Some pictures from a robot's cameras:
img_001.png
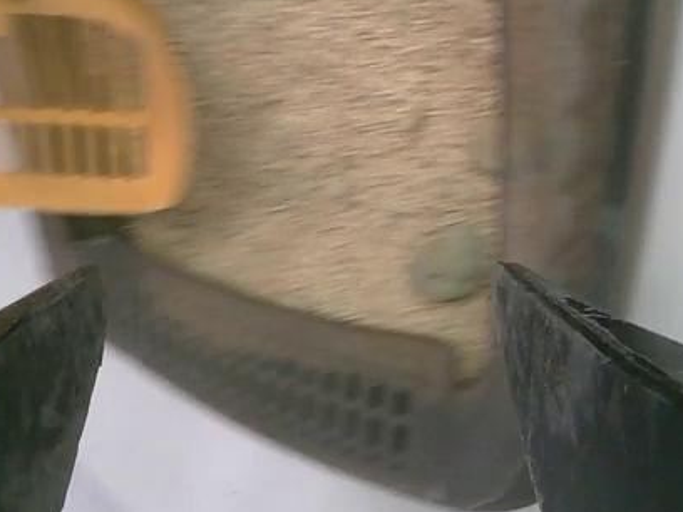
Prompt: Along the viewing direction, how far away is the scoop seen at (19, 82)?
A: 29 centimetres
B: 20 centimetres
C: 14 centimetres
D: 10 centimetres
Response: B

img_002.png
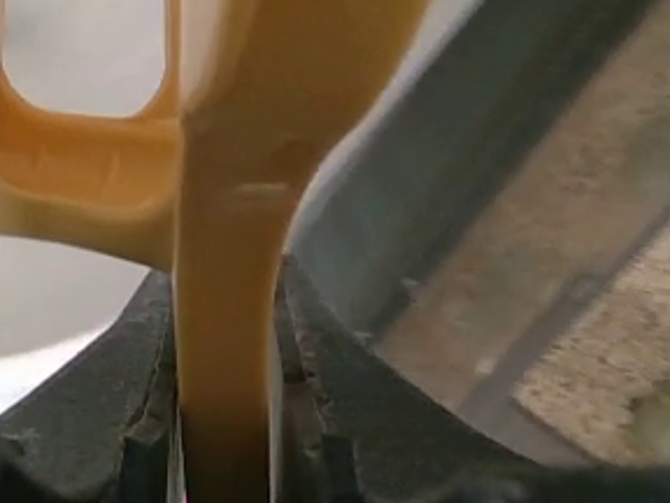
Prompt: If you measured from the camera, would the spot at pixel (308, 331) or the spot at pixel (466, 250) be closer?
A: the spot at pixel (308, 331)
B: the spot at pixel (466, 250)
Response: A

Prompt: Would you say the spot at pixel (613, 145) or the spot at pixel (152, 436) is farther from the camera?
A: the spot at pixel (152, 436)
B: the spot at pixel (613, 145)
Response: B

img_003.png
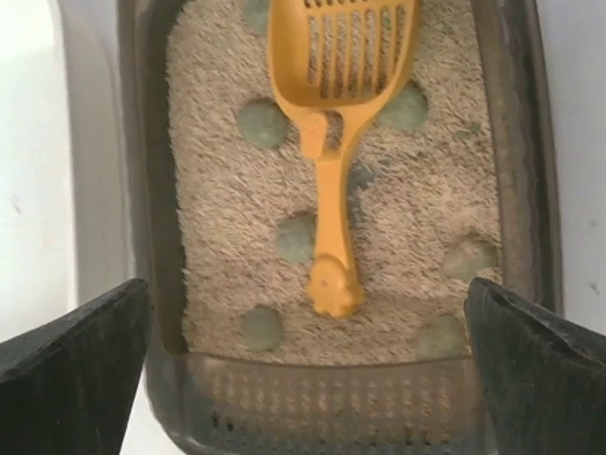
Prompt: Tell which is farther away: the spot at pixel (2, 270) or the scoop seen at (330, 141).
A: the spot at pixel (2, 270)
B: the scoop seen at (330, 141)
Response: A

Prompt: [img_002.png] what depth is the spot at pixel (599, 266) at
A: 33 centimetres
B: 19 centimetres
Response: B

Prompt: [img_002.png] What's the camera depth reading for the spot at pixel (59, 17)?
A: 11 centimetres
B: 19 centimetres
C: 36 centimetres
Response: B

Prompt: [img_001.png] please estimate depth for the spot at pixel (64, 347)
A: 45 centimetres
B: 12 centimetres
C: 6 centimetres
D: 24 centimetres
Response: B

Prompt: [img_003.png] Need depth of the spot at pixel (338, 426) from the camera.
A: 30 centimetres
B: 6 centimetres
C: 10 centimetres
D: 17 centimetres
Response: A

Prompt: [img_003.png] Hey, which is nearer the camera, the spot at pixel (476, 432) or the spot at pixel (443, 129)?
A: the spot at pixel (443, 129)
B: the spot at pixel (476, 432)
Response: B

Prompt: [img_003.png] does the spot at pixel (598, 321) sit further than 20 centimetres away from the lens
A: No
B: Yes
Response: B

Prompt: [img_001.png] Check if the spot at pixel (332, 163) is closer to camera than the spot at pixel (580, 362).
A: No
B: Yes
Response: A

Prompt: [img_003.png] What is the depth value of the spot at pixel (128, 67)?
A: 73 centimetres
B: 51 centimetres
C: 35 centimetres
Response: C

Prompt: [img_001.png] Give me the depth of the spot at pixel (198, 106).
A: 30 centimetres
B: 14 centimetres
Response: A

